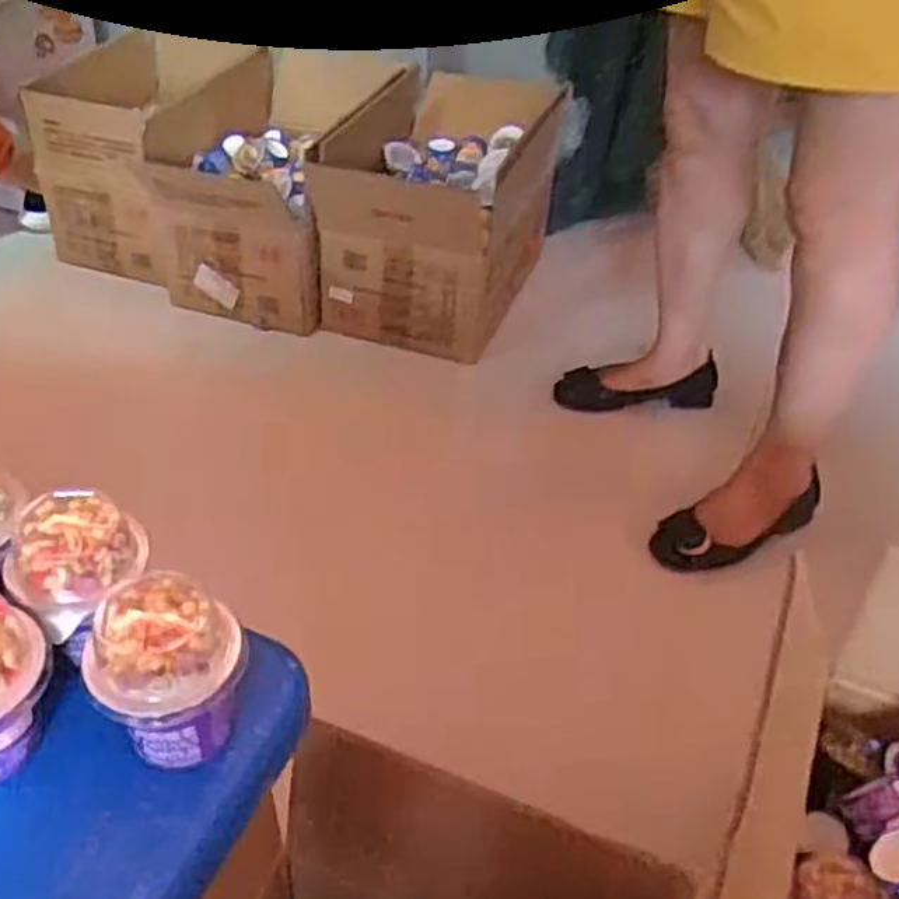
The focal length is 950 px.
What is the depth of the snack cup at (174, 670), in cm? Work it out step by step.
Edges: (164, 571), (164, 768)
Actual size ~ 8.9 cm
Size in pixels = 768 - 571 = 197 px
Depth = focal length * actual size / size in pixels = 950 * 8.9 / 197 = 42.9 cm
